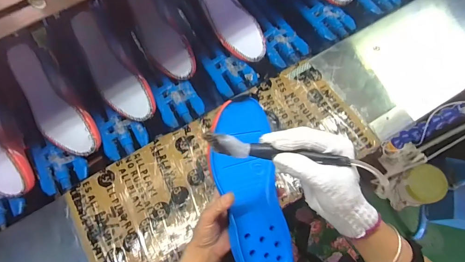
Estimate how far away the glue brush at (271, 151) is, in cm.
33.5
